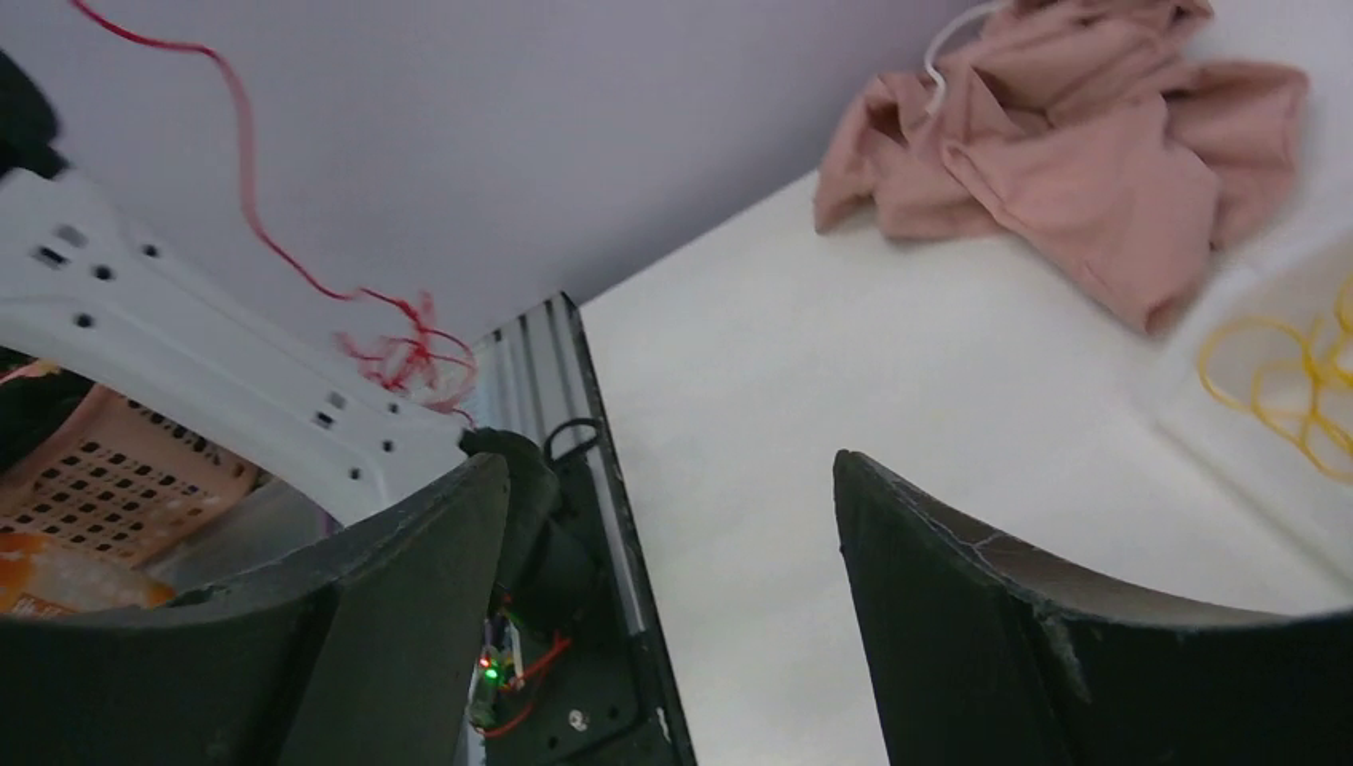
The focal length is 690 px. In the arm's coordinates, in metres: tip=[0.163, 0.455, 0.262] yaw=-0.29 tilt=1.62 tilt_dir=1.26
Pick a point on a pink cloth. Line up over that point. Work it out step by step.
Pink cloth: pixel (1106, 147)
Spot straight below the gripper: (897, 752)
Offset right in the picture ≈ 0.205 m
Offset up in the picture ≈ 0.304 m
Picture right, in the arm's axes = (cos(yaw), sin(yaw)) = (cos(-0.29), sin(-0.29)) = (0.958, -0.286)
Picture up, in the arm's axes = (-sin(yaw), cos(yaw)) = (0.286, 0.958)
Move = offset right × picture right + offset up × picture up = 0.205 × (0.958, -0.286) + 0.304 × (0.286, 0.958) = (0.283, 0.233) m
Goal = tip + move = (0.163, 0.455) + (0.283, 0.233) = (0.446, 0.688) m
Length of the move = √(0.283² + 0.233²) = 0.367 m
Already lined up (within 0.02 m)? 0.367 ≥ 0.02, so no
